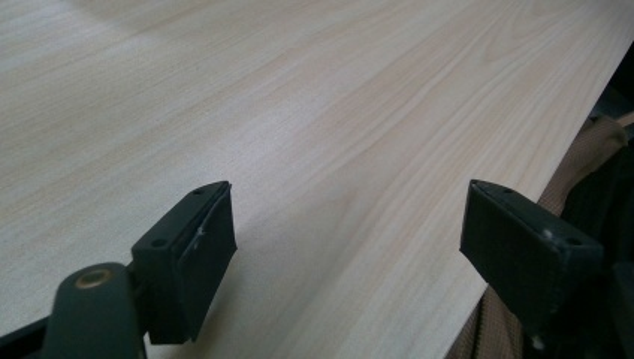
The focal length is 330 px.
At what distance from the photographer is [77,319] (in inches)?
2.04

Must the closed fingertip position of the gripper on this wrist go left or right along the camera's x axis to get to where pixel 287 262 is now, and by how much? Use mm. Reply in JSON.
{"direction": "left", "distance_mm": 21}

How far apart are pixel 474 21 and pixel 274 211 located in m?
0.195

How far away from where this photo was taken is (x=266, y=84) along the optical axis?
156mm

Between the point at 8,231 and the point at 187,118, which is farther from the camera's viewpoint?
the point at 187,118

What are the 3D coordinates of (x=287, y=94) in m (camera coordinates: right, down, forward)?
(-0.014, -0.041, 0.157)

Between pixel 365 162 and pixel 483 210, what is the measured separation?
0.238ft

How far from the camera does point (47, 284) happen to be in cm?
10.4

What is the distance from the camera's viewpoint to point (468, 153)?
0.172m

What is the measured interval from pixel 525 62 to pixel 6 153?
281 mm

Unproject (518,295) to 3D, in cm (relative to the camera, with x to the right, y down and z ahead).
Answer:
(4.7, 2.7, 7.5)

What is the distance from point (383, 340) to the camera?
125 mm

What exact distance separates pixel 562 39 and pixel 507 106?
102 millimetres

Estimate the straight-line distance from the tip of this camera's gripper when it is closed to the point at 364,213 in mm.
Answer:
33

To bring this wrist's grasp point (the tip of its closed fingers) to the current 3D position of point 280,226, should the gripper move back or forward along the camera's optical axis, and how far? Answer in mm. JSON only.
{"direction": "forward", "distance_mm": 18}

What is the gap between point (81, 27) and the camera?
14.3 centimetres

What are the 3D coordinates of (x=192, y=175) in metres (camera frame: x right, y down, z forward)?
(-0.050, -0.002, 0.130)

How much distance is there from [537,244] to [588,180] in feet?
0.803

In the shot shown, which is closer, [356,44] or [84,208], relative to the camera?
[84,208]

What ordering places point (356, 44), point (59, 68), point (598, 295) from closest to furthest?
point (598, 295)
point (59, 68)
point (356, 44)

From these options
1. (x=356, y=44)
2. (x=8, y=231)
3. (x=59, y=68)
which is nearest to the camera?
(x=8, y=231)

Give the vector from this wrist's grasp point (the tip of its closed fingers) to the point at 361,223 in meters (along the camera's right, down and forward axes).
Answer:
(0.009, 0.012, 0.027)

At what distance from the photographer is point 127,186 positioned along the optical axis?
0.122 m

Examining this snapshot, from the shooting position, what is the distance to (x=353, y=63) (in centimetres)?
17.6

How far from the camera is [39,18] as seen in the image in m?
0.139

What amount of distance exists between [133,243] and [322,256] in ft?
0.229

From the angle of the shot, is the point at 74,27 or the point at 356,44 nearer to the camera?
the point at 74,27
